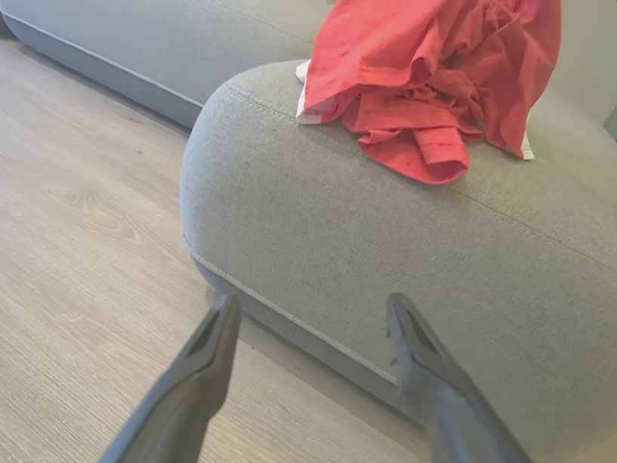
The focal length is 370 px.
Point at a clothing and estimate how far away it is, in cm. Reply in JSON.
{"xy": [424, 75], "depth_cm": 32.2}
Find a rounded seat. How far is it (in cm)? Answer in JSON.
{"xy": [448, 263], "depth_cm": 34.6}
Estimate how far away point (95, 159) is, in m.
0.830
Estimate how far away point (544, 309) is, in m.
0.325
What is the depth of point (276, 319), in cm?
50.0
